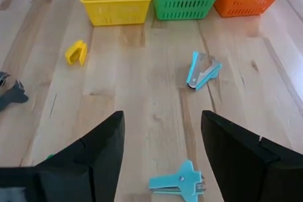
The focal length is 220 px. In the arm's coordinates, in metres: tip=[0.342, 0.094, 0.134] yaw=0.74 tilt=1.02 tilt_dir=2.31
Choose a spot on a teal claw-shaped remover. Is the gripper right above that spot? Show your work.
Teal claw-shaped remover: at (179, 183)
Where the gripper would land: (159, 182)
Offset right in the picture: about 0.018 m
Offset up in the picture: about -0.002 m
Picture right, in the arm's axes = (cos(yaw), sin(yaw)) = (cos(0.74), sin(0.74)) = (0.738, 0.674)
Picture up, in the arm's axes = (-sin(yaw), cos(yaw)) = (-0.674, 0.738)
Move = offset right * picture right + offset up * picture up = 0.018 * (0.738, 0.674) + (-0.002) * (-0.674, 0.738) = (0.015, 0.011) m
Goal = tip + move = (0.342, 0.094) + (0.015, 0.011) = (0.357, 0.105) m
Distance to move = sqrt(0.015^2 + 0.011^2) = 0.019 m
Lined up (within 0.02 m)? 0.019 < 0.02, so yes
